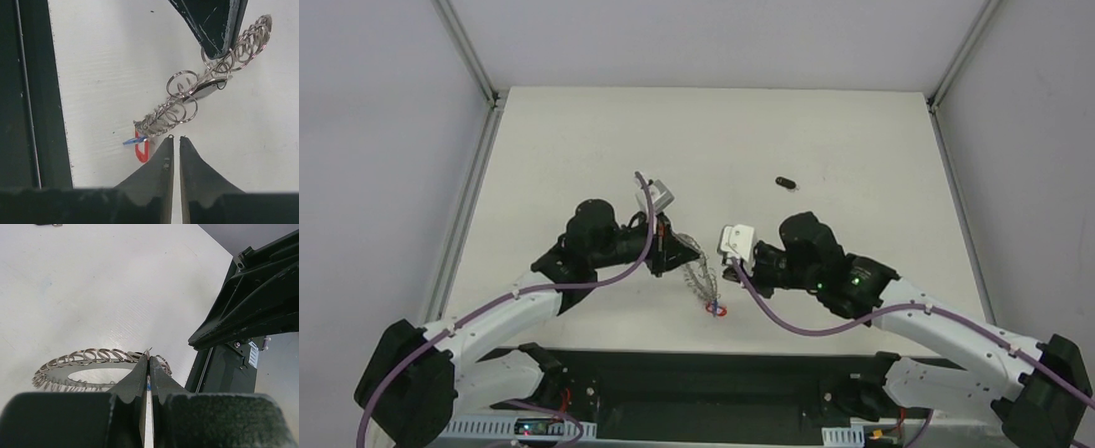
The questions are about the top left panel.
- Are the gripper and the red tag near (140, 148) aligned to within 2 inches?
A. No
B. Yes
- A
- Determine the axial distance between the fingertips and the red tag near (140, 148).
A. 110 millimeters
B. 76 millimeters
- B
